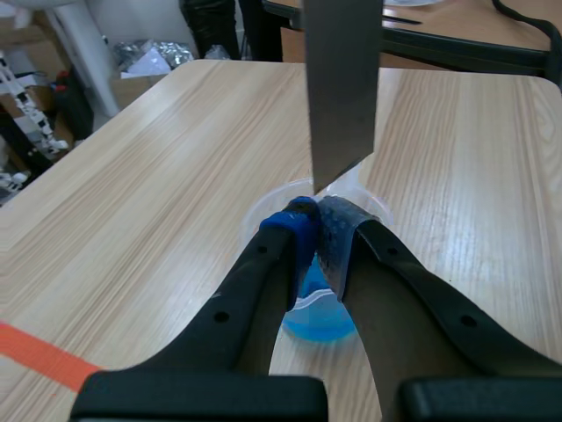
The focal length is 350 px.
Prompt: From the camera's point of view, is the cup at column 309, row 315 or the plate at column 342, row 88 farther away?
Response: The cup.

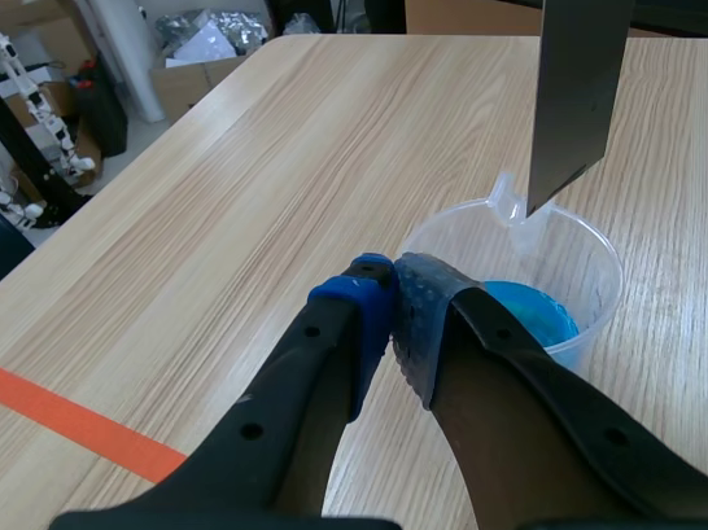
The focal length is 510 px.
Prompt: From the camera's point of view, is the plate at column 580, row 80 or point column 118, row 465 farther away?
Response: Point column 118, row 465.

